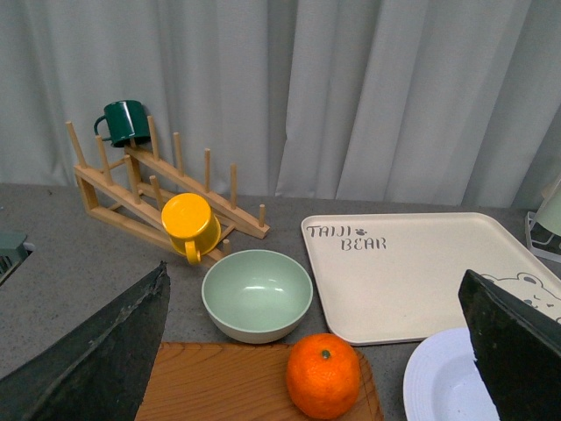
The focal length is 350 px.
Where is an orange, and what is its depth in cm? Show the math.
Pixel: (324, 374)
Opposite edges: (286, 376), (360, 376)
Apparent size = 360 - 286 = 74 px
Physical size: about 7.0 cm
Distance from the camera = focal length * physical size / apparent size = 350 * 7.0 / 74 = 33.1 cm
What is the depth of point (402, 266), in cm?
56.3
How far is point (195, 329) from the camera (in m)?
0.44
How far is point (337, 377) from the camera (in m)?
0.32
